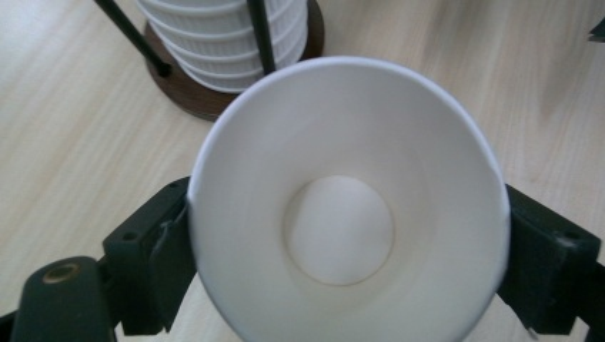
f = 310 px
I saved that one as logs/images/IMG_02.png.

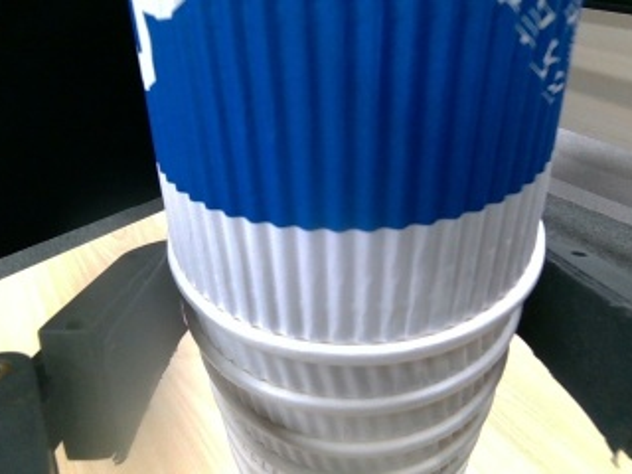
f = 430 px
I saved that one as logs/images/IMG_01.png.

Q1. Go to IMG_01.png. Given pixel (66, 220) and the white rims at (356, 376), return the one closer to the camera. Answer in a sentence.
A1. Weighing pixel (66, 220) against the white rims at (356, 376) for camera distance, the nearer is the white rims at (356, 376).

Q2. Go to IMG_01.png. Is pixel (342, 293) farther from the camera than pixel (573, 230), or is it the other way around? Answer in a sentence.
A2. When pixel (342, 293) and pixel (573, 230) are compared by camera distance, the farther is pixel (573, 230).

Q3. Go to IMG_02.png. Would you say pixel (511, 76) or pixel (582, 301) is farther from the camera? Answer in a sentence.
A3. Depth comparison of pixel (511, 76) and pixel (582, 301): the farther is pixel (511, 76).

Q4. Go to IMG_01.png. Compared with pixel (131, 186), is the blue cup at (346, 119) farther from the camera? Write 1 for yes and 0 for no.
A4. 0

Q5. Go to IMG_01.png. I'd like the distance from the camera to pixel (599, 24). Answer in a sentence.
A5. By my estimate, pixel (599, 24) is 134.0 cm from the camera.

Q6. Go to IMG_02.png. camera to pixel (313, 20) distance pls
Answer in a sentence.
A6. Along the camera's viewing axis, pixel (313, 20) is 18.6 cm out.

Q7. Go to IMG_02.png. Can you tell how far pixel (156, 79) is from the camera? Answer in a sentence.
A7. By my estimate, pixel (156, 79) is 17.7 cm from the camera.

